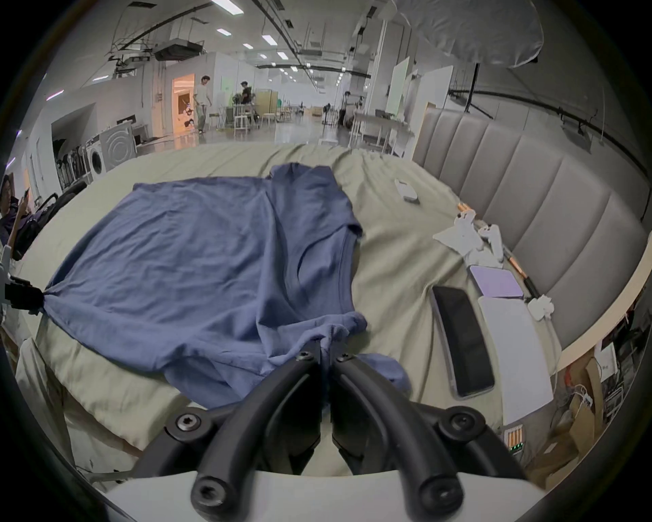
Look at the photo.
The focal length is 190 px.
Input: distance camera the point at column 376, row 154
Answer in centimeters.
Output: 88.3
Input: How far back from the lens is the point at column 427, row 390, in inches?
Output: 6.1
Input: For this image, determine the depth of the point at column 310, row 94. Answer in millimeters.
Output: 4954
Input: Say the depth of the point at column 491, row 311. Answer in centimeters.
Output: 23.2
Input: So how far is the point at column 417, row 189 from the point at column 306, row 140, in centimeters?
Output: 375.7
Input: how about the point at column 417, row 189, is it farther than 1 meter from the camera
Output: nope
